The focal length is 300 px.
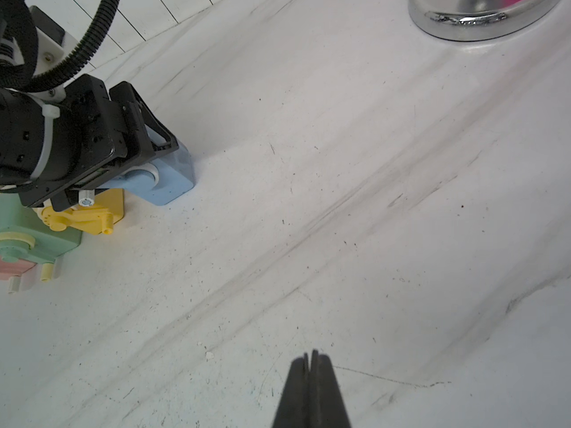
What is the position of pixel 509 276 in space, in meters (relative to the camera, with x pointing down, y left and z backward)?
(0.041, -0.159, -0.199)

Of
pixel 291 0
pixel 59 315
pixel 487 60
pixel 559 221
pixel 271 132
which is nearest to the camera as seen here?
pixel 559 221

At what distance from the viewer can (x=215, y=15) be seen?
19.58 inches

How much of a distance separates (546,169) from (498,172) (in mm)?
32

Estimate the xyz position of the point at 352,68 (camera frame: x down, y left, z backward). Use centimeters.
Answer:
(-15.6, -7.7, -33.0)

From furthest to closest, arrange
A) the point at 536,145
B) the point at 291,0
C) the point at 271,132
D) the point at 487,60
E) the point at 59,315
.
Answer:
1. the point at 291,0
2. the point at 59,315
3. the point at 271,132
4. the point at 487,60
5. the point at 536,145

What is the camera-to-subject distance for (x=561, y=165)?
0.208m

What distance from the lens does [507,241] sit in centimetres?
20.6

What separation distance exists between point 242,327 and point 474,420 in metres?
0.183

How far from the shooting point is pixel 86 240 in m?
0.409

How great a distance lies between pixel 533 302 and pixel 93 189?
36.3 centimetres

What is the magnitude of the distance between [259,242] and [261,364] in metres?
0.100

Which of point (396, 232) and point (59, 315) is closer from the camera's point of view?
point (396, 232)

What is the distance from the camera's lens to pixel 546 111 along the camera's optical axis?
0.225m

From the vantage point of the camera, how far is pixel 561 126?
0.711 feet

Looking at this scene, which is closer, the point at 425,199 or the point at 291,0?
the point at 425,199

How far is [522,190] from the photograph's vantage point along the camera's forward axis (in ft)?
0.700

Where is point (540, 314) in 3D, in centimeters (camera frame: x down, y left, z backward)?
(6.2, -16.8, -18.4)

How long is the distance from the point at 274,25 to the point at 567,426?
0.481 meters

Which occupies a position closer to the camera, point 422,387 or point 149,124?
point 422,387

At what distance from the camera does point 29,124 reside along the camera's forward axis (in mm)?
210

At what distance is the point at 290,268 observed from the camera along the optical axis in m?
0.273

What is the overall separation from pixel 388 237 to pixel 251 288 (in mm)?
131
